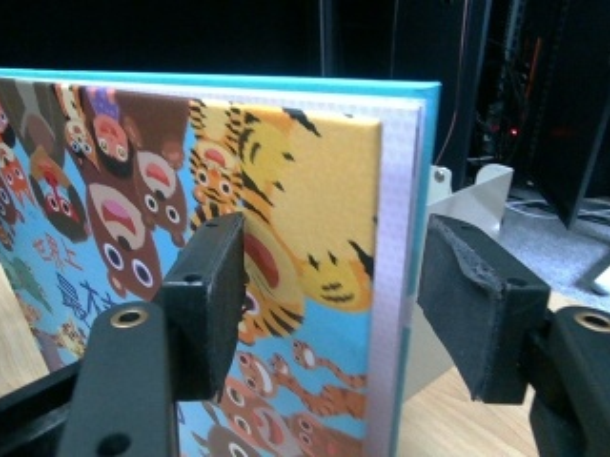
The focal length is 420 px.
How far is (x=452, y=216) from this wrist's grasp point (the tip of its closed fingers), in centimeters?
16.7

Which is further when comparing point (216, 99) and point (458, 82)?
point (458, 82)

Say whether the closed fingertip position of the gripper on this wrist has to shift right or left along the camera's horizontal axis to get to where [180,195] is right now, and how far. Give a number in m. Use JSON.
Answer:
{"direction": "left", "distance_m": 0.036}

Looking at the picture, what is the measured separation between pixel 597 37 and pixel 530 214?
28.19 inches

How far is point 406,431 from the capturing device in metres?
0.298

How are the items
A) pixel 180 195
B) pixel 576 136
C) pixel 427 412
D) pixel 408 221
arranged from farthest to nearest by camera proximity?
pixel 576 136
pixel 427 412
pixel 180 195
pixel 408 221

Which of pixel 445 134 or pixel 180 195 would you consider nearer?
pixel 180 195

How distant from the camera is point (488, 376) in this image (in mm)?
74

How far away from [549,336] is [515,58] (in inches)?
83.36

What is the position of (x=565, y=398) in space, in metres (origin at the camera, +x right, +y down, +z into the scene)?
(0.040, 0.026, 0.064)

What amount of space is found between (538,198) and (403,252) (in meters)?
2.153

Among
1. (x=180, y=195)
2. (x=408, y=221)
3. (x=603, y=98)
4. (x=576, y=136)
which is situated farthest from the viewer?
(x=576, y=136)

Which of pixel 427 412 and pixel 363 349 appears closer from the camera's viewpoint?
pixel 363 349

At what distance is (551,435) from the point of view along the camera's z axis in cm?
6.3

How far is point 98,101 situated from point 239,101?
0.051 m

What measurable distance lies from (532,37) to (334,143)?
6.907 feet

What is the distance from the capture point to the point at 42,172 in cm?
16.9

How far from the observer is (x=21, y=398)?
0.062 meters

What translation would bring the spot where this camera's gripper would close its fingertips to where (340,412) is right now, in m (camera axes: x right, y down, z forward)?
(0.004, 0.045, 0.002)

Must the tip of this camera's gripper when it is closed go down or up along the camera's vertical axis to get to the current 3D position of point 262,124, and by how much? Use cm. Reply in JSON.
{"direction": "up", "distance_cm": 2.6}

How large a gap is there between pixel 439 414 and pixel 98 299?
253 mm

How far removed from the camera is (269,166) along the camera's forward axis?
8.0 cm

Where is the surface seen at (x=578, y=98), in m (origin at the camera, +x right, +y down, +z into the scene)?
(0.972, -0.465, 1.491)

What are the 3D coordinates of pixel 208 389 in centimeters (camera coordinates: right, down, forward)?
(-1.7, 2.8, 7.2)

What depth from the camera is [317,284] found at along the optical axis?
0.085m

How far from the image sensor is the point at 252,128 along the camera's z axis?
7.9 cm

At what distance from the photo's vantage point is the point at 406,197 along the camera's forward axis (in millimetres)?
69
